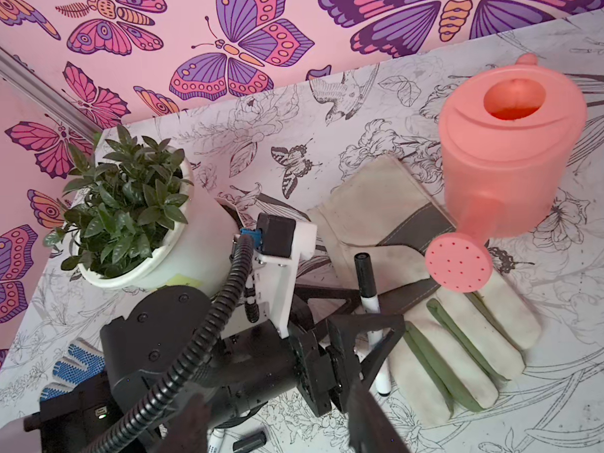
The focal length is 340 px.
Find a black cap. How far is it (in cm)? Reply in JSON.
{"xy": [364, 267], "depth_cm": 29.8}
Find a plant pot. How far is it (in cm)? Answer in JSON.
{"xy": [191, 258], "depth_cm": 38.2}
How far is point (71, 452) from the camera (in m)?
0.218
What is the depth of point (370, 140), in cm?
45.2
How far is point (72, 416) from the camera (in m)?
0.235
